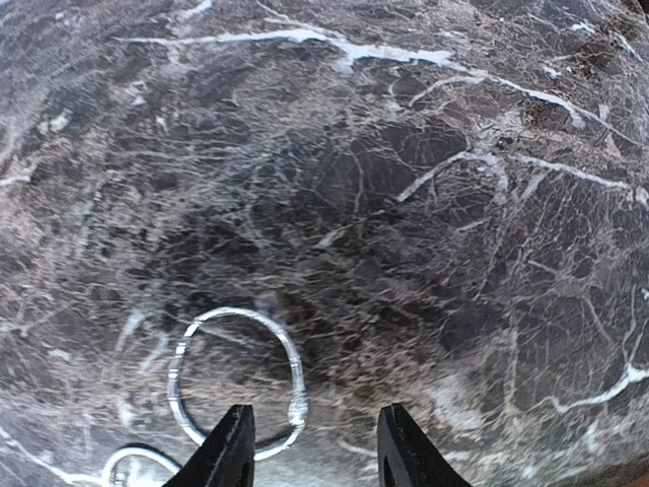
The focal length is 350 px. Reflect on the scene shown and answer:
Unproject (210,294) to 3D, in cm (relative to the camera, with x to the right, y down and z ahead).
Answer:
(-4.4, 2.1, 14.1)

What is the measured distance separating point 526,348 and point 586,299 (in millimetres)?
43

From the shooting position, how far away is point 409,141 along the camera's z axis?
0.148m

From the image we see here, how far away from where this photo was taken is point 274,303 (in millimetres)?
140

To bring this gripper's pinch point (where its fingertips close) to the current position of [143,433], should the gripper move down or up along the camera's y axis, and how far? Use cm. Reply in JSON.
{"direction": "down", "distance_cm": 3.6}

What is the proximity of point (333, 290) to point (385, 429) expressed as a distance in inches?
2.48

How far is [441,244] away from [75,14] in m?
0.283

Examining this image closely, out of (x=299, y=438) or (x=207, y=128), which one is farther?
(x=207, y=128)

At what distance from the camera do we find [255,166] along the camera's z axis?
14.8 centimetres

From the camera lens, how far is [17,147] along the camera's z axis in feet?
0.516

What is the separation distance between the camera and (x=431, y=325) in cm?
13.6

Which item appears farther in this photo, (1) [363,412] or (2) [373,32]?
(2) [373,32]

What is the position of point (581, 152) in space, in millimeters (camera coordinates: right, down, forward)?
(144, -49, 145)

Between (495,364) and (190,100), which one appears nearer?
(495,364)

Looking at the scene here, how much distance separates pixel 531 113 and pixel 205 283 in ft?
0.595

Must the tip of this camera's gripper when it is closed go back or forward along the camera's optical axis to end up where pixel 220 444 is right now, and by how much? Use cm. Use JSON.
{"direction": "back", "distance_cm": 2.0}

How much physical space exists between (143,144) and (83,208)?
4.5cm

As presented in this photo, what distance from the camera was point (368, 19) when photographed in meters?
0.159

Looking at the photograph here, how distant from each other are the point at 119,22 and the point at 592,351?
33.1 cm

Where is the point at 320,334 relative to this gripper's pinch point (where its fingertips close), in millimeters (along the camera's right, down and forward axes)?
(2, -16, 44)

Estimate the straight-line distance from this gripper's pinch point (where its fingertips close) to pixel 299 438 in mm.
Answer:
49

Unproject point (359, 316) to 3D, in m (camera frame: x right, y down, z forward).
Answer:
(0.018, 0.029, 0.138)

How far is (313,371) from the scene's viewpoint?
0.135 metres

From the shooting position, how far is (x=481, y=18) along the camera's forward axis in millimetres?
159

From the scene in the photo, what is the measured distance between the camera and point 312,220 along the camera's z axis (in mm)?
144
